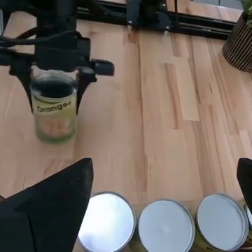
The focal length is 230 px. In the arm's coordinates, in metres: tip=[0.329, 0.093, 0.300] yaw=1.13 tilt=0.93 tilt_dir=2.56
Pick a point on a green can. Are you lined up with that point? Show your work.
Green can: at (54, 108)
Where the gripper would land if it went straight down: (128, 224)
Gap right in the picture ≈ -0.119 m
Gap up in the picture ≈ 0.166 m
Picture right, in the arm's axes = (cos(yaw), sin(yaw)) = (cos(1.13), sin(1.13)) = (0.427, 0.904)
Picture up, in the arm's axes = (-sin(yaw), cos(yaw)) = (-0.904, 0.427)
Move = gap right × picture right + gap up × picture up = -0.119 × (0.427, 0.904) + 0.166 × (-0.904, 0.427) = (-0.201, -0.037) m
Goal = tip + move = (0.329, 0.093) + (-0.201, -0.037) = (0.128, 0.056) m
Distance to move = √((-0.201)² + (-0.037)²) = 0.204 m
Lined up (within 0.02 m)? 0.204 ≥ 0.02, so no
